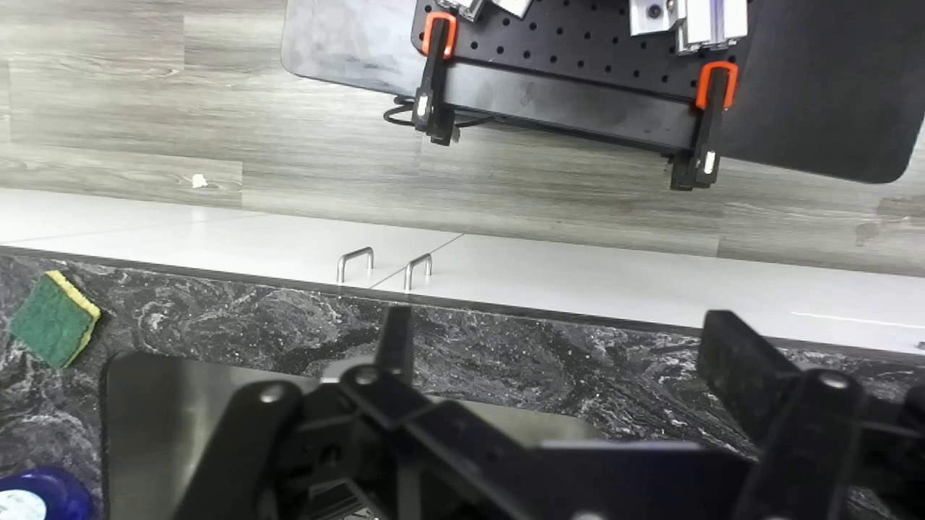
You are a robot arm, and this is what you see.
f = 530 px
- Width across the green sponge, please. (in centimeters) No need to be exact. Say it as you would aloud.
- eight centimetres
